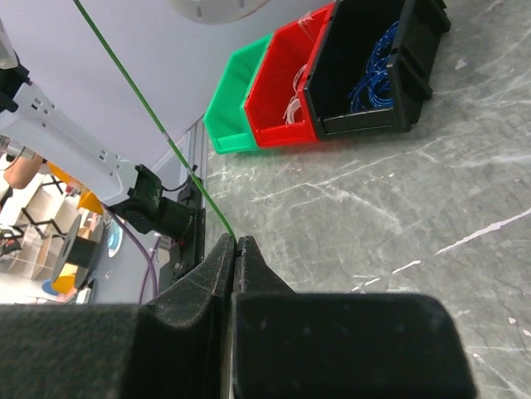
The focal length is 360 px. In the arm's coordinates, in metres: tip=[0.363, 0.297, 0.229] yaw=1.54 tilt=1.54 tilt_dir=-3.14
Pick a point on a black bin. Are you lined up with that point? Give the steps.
Black bin: pixel (362, 17)
Going straight down, the gripper lands at: (453, 346)
Gap right in the image ≈ 0.035 m, after correcting for the viewing angle (in raw pixels, the point is left of the landing spot)
Gap up in the image ≈ 0.383 m
Image right, in the arm's axes = (cos(yaw), sin(yaw)) = (cos(1.54), sin(1.54)) = (0.031, 1.000)
Image up, in the arm's axes = (-sin(yaw), cos(yaw)) = (-1.000, 0.031)
Move = gap right × image right + gap up × image up = 0.035 × (0.031, 1.000) + 0.383 × (-1.000, 0.031) = (-0.382, 0.047) m
Goal = tip + move = (0.363, 0.297) + (-0.382, 0.047) = (-0.019, 0.344) m
Length of the move = √((-0.382)² + 0.047²) = 0.385 m
Lined up (within 0.02 m)? 0.385 ≥ 0.02, so no
